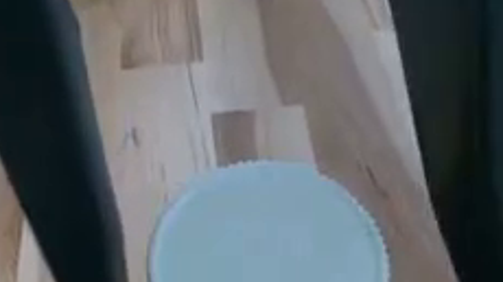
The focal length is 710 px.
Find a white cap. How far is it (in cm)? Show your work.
Position in the image: (267, 252)
Endpoints: (149, 278), (388, 278)
Span in the image = 388 - 149 = 239 px
Physical span ~ 2.4 cm
Depth = focal length * physical span / span in the image = 710 * 2.4 / 239 = 7.1 cm
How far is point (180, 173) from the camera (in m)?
0.33
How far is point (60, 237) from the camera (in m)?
0.09
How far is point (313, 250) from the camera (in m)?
0.07
